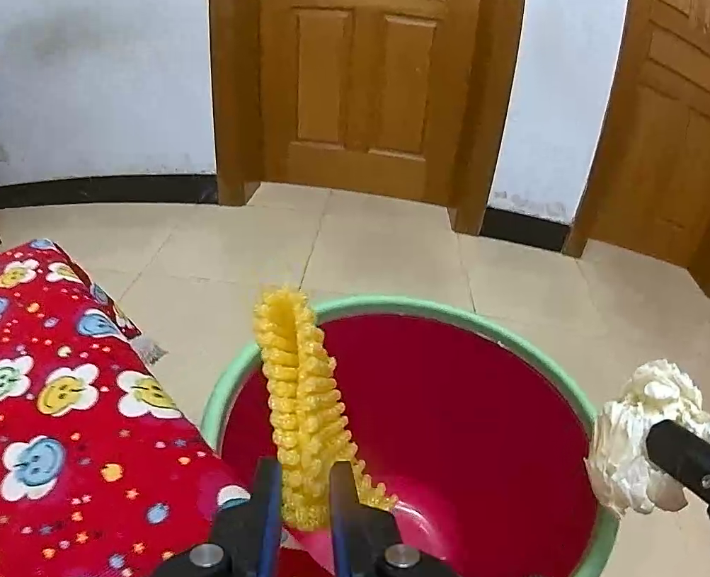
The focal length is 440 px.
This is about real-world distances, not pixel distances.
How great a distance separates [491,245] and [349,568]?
5.139ft

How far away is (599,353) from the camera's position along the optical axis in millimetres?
1125

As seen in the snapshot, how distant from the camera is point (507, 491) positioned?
0.307 meters

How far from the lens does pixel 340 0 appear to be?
4.360 ft

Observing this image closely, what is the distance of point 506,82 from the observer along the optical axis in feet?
4.073

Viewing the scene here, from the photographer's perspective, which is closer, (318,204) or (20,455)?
(20,455)

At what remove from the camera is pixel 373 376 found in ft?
1.082

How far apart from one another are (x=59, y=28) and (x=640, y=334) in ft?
7.668

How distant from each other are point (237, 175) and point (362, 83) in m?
0.582

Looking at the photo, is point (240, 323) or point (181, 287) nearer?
point (240, 323)

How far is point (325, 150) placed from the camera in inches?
66.12

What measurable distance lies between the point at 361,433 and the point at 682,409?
271 mm

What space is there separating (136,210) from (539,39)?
1576 millimetres

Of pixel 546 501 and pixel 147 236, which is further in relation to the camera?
pixel 147 236

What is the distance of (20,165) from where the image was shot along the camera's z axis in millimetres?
1499

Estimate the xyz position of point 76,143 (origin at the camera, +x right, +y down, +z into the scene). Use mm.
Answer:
(-1106, -651, 1459)

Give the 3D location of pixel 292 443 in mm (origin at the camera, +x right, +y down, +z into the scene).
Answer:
(-17, 43, 116)

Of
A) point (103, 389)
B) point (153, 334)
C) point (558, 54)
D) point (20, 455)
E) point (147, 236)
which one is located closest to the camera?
point (20, 455)

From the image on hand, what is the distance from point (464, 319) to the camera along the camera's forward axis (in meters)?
0.308

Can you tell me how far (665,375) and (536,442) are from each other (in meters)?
0.148

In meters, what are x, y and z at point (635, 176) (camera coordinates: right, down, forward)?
(1.178, -0.516, 1.518)

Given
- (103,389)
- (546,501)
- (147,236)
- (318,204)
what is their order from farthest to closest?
(318,204), (147,236), (546,501), (103,389)

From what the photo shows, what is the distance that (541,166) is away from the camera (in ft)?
4.608
